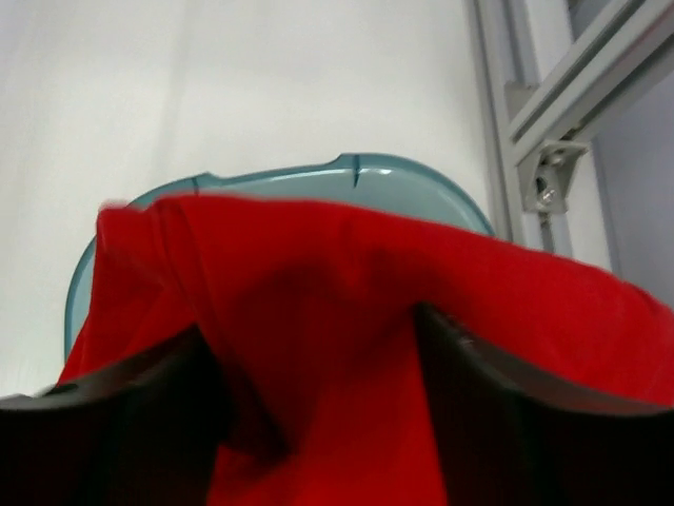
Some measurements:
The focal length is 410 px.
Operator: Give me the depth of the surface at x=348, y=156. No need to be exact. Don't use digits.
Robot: twenty-six centimetres
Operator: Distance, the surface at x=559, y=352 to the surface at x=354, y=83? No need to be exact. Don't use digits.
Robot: thirty-one centimetres
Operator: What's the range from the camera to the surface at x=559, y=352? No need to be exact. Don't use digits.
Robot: sixteen centimetres
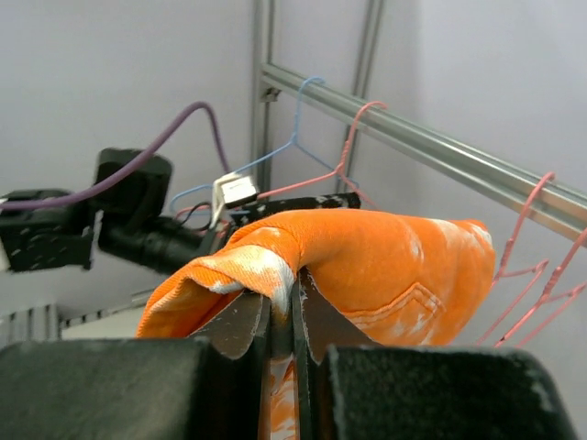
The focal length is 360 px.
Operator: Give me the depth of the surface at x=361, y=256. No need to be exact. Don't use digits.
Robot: sixteen centimetres
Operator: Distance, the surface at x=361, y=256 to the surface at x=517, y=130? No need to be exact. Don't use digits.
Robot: fifty-six centimetres
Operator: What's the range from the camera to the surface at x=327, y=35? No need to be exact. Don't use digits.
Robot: seventy-six centimetres
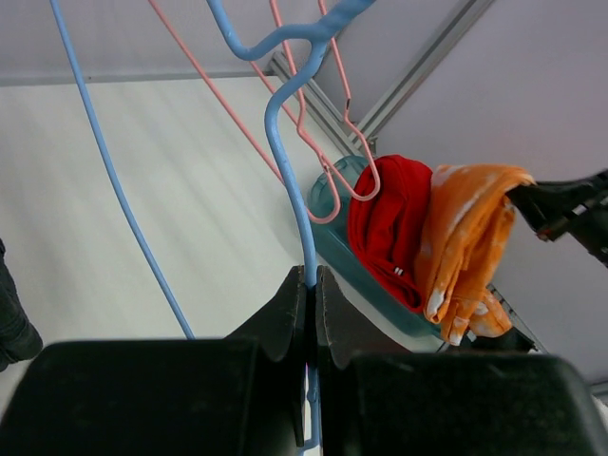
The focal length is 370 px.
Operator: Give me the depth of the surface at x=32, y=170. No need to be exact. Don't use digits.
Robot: forty-nine centimetres
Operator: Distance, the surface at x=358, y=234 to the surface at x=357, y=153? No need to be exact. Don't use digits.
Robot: thirty-two centimetres
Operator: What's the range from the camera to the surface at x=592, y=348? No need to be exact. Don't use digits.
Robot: seventy-eight centimetres
